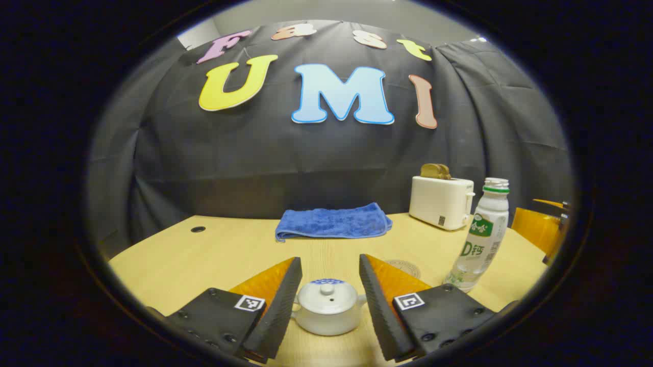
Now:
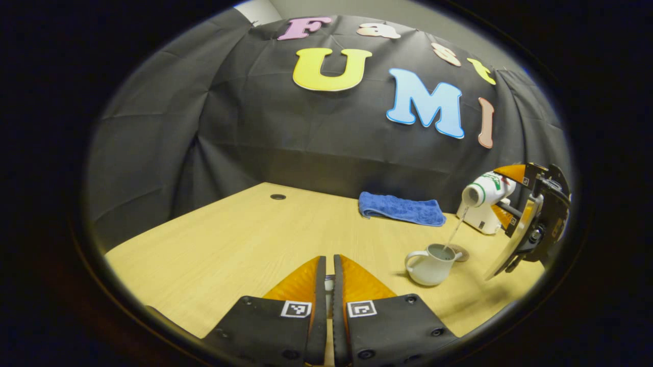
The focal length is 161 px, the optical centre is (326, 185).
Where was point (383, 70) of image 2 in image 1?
[290, 70]
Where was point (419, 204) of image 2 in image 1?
[355, 212]
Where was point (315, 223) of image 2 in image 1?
[218, 256]
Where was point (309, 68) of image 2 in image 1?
[214, 88]
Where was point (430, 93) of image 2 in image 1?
[344, 81]
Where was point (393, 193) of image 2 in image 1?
[323, 205]
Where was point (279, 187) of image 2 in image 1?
[204, 218]
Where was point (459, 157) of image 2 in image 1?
[394, 146]
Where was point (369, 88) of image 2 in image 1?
[273, 93]
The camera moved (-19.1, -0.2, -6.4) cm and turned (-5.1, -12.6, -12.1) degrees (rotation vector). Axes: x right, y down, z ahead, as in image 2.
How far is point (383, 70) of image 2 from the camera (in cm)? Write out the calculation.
Same point in image 1: (290, 70)
Lens distortion: too large to triangulate
Depth by eye ~ 53.1 cm
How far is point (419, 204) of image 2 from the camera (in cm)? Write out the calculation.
Same point in image 1: (355, 212)
Lens distortion: too large to triangulate
Depth by eye ~ 59.3 cm
